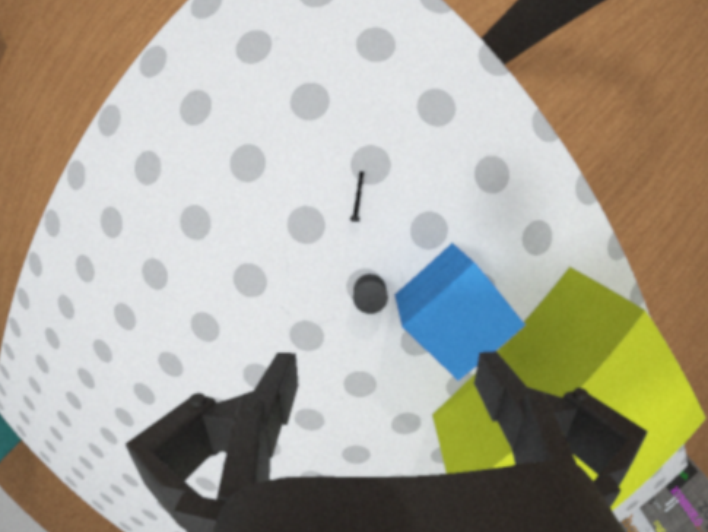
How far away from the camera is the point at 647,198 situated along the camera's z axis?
2.699 ft

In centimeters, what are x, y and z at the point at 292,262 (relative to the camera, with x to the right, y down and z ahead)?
(-3.9, -0.2, 21.8)

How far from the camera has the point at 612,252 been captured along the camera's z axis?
20.9cm

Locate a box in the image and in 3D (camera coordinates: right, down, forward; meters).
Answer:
(591,358), at (0.126, 0.050, 0.150)

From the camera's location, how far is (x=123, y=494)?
31.2 centimetres

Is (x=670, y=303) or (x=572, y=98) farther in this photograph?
(x=670, y=303)

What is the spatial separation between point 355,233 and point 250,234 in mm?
67

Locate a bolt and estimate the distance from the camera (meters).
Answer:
(358, 199), 0.201 meters

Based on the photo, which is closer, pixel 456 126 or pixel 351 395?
pixel 456 126

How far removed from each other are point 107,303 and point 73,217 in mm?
76

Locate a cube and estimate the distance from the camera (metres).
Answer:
[456, 312], 0.171 metres

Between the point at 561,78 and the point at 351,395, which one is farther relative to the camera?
the point at 561,78

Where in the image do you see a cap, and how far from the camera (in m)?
[370,294], 0.206 m

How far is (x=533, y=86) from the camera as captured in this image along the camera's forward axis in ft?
2.496

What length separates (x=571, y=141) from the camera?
31.30 inches

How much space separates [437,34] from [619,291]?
230 millimetres

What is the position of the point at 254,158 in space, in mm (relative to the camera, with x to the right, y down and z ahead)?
(-61, -66, 200)

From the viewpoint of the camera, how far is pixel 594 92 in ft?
2.455

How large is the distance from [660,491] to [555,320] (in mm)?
475

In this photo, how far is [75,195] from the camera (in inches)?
8.20

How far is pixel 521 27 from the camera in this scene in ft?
1.547
